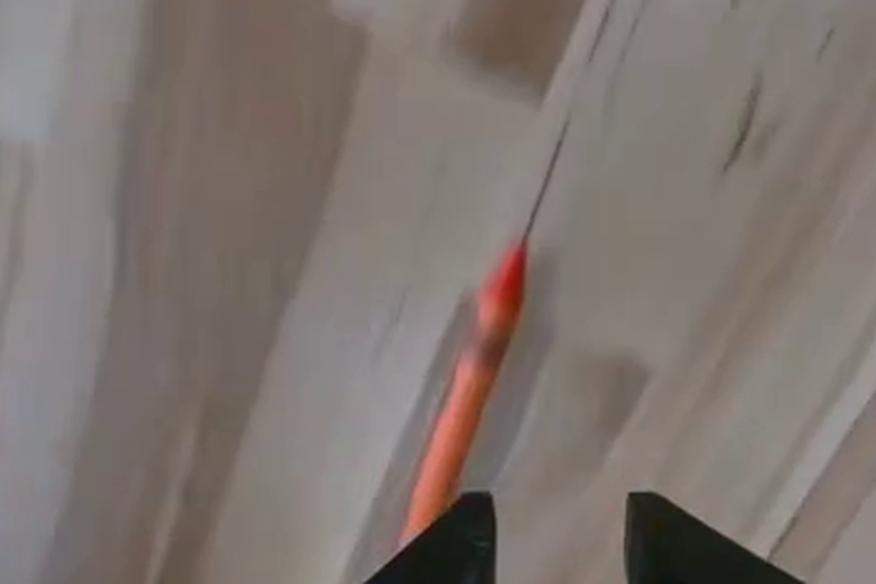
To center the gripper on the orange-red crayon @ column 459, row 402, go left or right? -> Left.
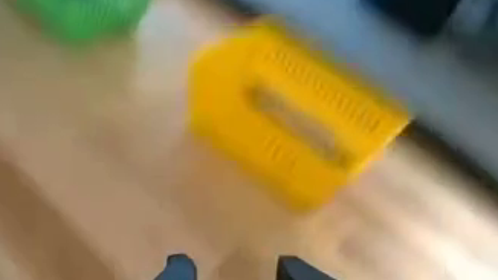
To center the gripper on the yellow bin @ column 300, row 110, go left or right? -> Right.
